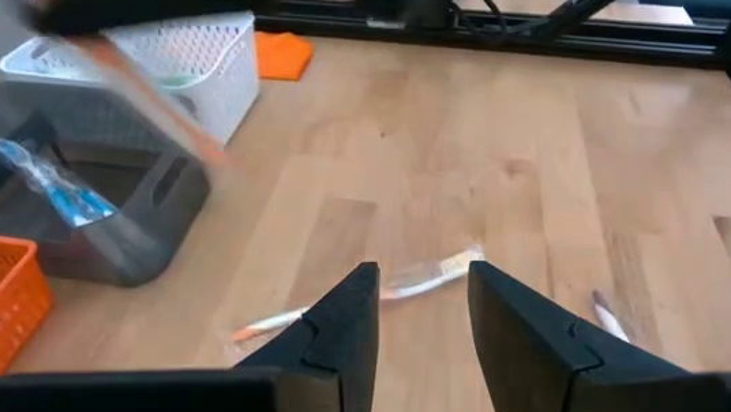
1. Depth of the wrapped toothbrush near 452,269 from the viewer? Answer in cm.
33.3 centimeters
2. Depth of the surface at 403,310 from the viewer? Answer in cm.
31.3 centimeters
3. Depth of the surface at 692,205 from the viewer? Answer in cm.
36.9 centimeters
4. Depth of the dark grey bin near 145,246 from the viewer? Answer in cm.
31.3 centimeters
